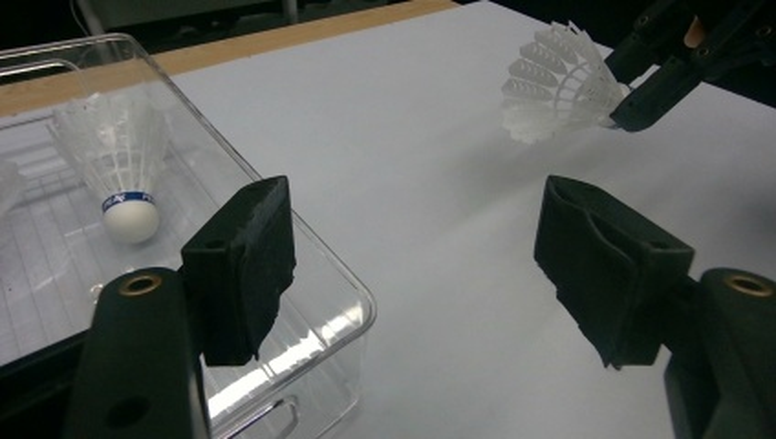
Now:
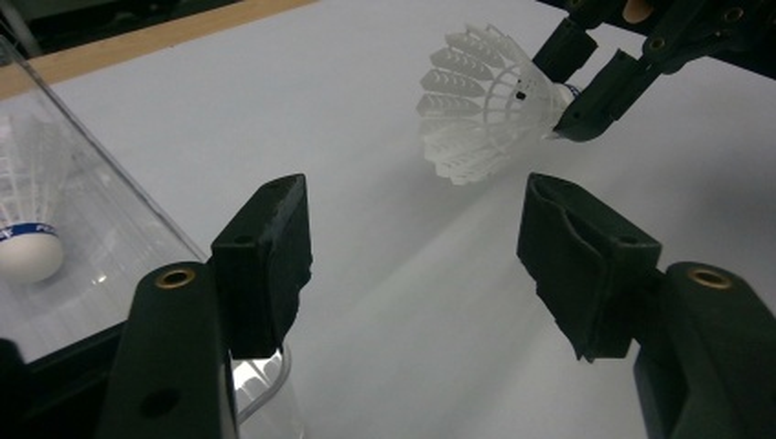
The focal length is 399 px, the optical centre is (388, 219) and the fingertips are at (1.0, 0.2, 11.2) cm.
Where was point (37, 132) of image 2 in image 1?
[149, 117]
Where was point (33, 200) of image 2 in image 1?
[141, 173]
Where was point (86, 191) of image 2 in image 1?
[175, 172]
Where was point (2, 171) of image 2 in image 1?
[122, 146]
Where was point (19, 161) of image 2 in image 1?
[135, 140]
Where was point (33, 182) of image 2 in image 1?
[143, 158]
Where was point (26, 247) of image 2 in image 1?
[133, 212]
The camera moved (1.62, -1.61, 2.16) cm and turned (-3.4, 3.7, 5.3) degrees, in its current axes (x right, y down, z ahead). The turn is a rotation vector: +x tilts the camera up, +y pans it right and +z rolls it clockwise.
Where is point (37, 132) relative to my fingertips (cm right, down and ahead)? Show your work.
Match in image 1: (149, 117)
Lens distortion: small
With the camera's turn undone = (149, 117) rotated by (3.4, -3.7, -5.3) degrees = (98, 112)
Disparity in x = 98 - 37 = 61 px
Pixels from centre = 98 - 388 = -290 px
Depth = (focal length * move right - pixels from centre * move ahead) / disparity = (399 * 1.62 - (-290) * 2.16) / 61 = (646.38 - (-626.4)) / 61 = 1272.78 / 61 = 20.9 cm
Right of the camera ≈ -18.6 cm
Down from the camera ≈ -4.6 cm
Offset = (right, down, depth) - fingertips = (-18.6, -4.6, 20.9) - (1.0, 0.2, 11.2) = (-19.6, -4.8, 9.7) cm
Between the fingers? no
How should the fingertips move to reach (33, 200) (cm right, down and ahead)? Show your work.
Match in image 1: (141, 173)
Lens distortion: small
With the camera's turn undone = (141, 173) rotated by (3.4, -3.7, -5.3) degrees = (97, 172)
Disparity in x = 97 - 33 = 64 px
Pixels from centre = 97 - 388 = -291 px
Depth = (focal length * move right - pixels from centre * move ahead) / disparity = (399 * 1.62 - (-291) * 2.16) / 64 = (646.38 - (-628.56)) / 64 = 1274.94 / 64 = 19.9 cm
Right of the camera ≈ -17.9 cm
Down from the camera ≈ -1.0 cm
Offset = (right, down, depth) - fingertips = (-17.9, -1.0, 19.9) - (1.0, 0.2, 11.2) = (-18.9, -1.2, 8.7) cm
Between the fingers? no
